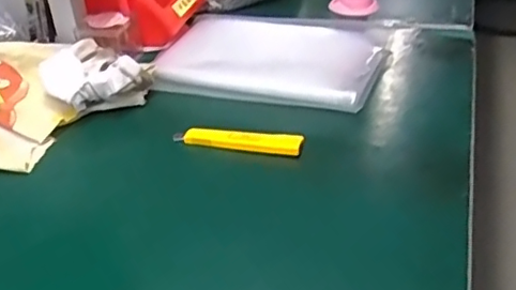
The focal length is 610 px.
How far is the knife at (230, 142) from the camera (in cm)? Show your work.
Edge pixels: (175, 135), (302, 146)
Real size across the view: about 12.0 cm
Apparent size = sqrt((302 - 175)^2 + (146 - 135)^2) = 127 px
Distance = focal length * real size / apparent size = 610 * 12.0 / 127 = 57.6 cm
